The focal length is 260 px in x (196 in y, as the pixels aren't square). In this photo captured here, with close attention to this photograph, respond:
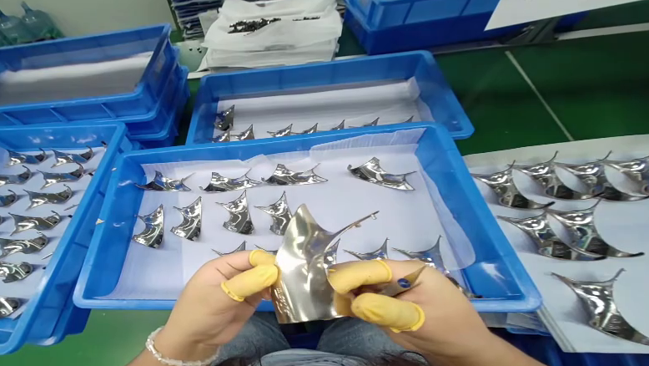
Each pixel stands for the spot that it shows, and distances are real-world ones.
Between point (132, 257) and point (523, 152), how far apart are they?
0.72 meters

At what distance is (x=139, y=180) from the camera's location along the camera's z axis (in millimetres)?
468

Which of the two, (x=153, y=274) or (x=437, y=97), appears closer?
(x=153, y=274)

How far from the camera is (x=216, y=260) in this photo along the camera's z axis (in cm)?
18.6

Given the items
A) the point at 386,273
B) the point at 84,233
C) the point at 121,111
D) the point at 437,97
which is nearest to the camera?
the point at 386,273

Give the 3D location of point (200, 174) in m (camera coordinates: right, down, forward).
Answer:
(-0.237, -0.029, 0.491)

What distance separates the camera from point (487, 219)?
0.41 meters

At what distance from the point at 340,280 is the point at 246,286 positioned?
0.06 metres

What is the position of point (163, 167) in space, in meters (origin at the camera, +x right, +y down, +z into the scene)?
(-0.312, -0.052, 0.477)

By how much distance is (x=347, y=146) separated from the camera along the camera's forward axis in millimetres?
525

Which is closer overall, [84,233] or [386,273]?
[386,273]

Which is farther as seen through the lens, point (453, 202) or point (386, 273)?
point (453, 202)

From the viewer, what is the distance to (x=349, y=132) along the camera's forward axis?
1.690ft

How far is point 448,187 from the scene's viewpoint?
18.75 inches

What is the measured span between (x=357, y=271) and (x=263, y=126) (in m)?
0.63

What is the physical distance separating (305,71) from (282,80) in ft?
0.20

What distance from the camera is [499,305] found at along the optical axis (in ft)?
1.09

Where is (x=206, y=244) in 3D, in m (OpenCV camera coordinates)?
(-0.188, 0.129, 0.387)

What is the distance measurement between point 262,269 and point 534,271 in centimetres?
44.3

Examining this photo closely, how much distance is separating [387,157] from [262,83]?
0.48m

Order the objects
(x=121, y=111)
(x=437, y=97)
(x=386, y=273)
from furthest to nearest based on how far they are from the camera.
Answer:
1. (x=437, y=97)
2. (x=121, y=111)
3. (x=386, y=273)

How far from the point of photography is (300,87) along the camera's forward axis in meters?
0.83

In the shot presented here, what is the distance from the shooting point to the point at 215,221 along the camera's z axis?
41.9cm
